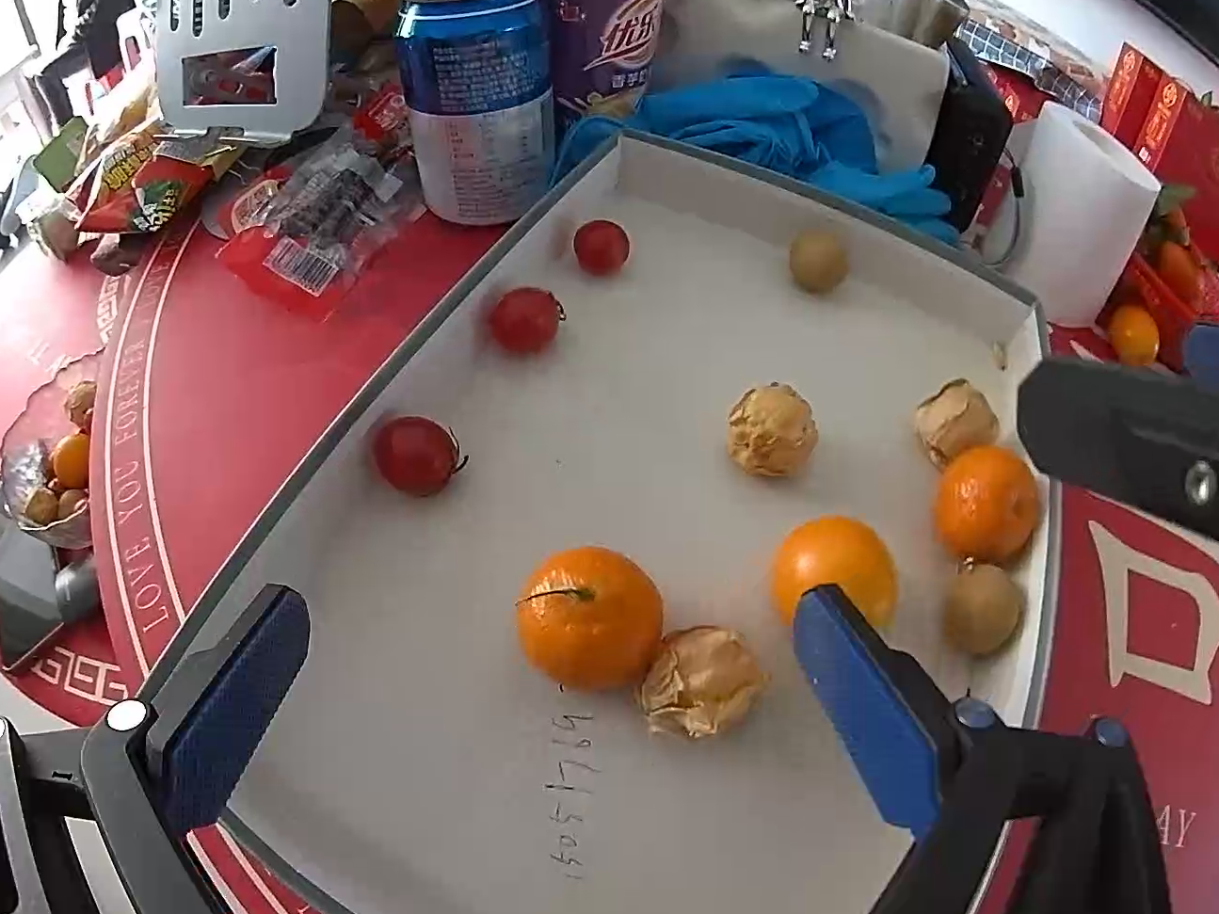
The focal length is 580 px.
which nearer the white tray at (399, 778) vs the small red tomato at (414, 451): The white tray
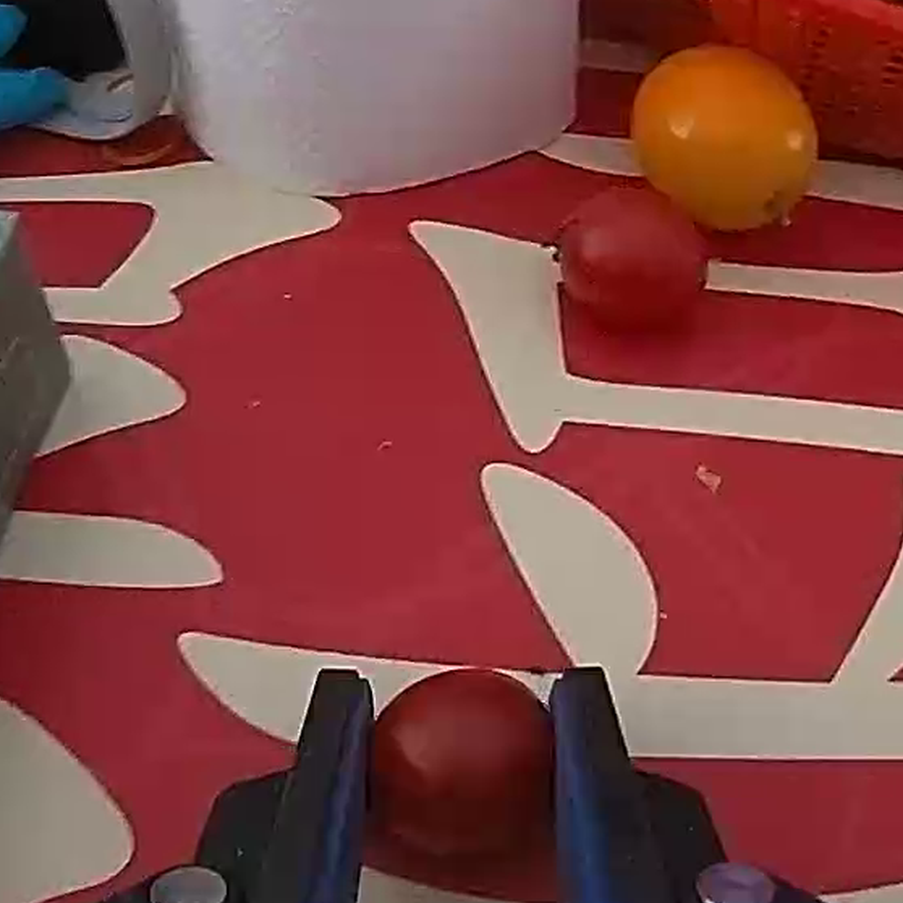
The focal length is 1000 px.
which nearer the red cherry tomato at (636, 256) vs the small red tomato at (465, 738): The small red tomato
